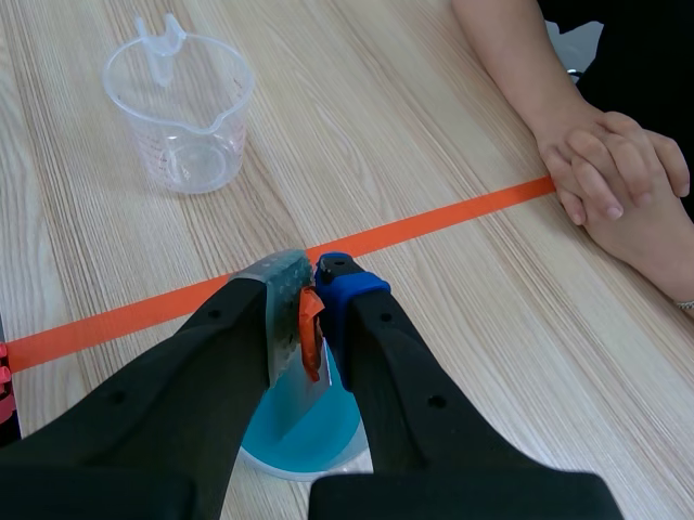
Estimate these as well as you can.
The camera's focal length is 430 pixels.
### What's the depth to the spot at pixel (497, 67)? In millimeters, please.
497 mm

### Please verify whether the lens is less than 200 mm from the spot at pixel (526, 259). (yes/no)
no

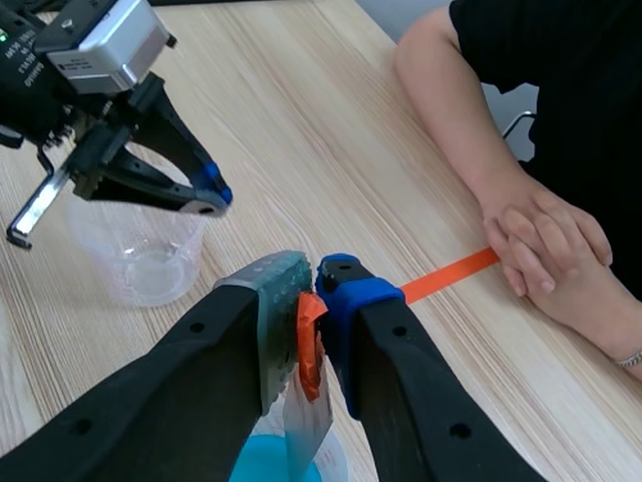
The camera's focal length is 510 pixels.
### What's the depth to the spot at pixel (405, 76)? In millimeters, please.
656 mm

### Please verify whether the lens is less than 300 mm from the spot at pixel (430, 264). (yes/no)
no

